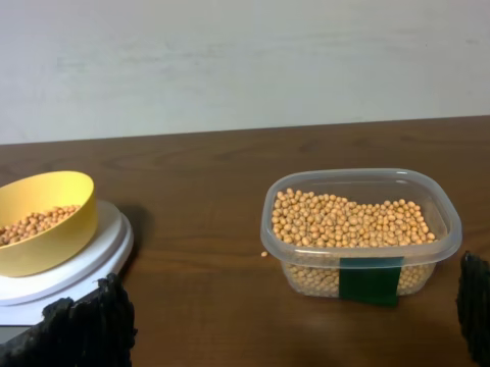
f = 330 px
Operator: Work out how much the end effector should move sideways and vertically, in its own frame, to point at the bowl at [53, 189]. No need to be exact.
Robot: 25 cm left; 8 cm down
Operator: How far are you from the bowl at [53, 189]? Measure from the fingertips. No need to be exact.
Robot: 36 cm
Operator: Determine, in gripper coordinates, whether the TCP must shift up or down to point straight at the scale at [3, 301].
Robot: down
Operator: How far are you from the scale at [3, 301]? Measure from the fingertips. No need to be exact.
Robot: 31 cm
